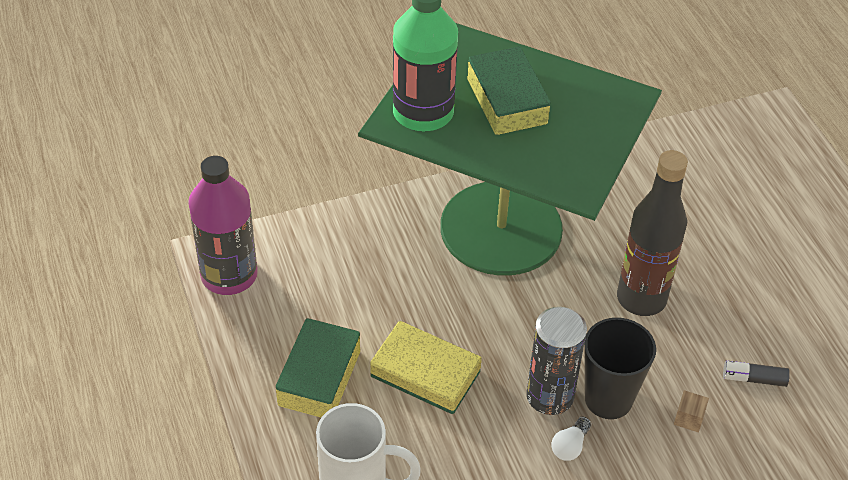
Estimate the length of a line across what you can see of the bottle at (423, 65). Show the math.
True size ≈ 6.7 cm
Opposite edges: (393, 65), (456, 65)
Apparent size = 456 - 393 = 63 px
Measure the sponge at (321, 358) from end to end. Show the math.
True size ≈ 10.5 cm
Opposite edges: (300, 411), (335, 325)
Apparent size = sqrt((335 - 300)^2 + (411 - 325)^2) = 93 px
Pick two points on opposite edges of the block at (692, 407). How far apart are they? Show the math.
True size ≈ 3.9 cm
Opposite edges: (686, 428), (696, 394)
Apparent size = sqrt((696 - 686)^2 + (428 - 394)^2) = 35 px
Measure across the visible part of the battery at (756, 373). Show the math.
True size ≈ 7.4 cm
Opposite edges: (723, 369), (789, 377)
Apparent size = sqrt((789 - 723)^2 + (377 - 369)^2) = 66 px
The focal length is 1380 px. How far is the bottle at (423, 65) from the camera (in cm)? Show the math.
Distance from the camera = focal length * true size / apparent size = 1380 * 6.7 / 63 = 146.8 cm
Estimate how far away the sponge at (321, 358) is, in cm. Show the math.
Distance from the camera = focal length * true size / apparent size = 1380 * 10.5 / 93 = 155.8 cm
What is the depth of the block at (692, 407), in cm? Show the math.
Distance from the camera = focal length * true size / apparent size = 1380 * 3.9 / 35 = 153.8 cm
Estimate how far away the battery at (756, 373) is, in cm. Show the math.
Distance from the camera = focal length * true size / apparent size = 1380 * 7.4 / 66 = 154.7 cm
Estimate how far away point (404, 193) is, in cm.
172.6
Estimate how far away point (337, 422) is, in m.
1.400
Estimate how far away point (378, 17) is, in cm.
294.8
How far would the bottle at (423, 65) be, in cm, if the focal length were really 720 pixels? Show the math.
Distance from the camera = focal length * true size / apparent size = 720 * 6.7 / 63 = 76.6 cm
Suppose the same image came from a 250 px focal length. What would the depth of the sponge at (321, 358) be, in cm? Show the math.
Distance from the camera = focal length * true size / apparent size = 250 * 10.5 / 93 = 28.2 cm
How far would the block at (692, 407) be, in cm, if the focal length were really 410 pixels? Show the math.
Distance from the camera = focal length * true size / apparent size = 410 * 3.9 / 35 = 45.7 cm
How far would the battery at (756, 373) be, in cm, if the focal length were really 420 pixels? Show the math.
Distance from the camera = focal length * true size / apparent size = 420 * 7.4 / 66 = 47.1 cm
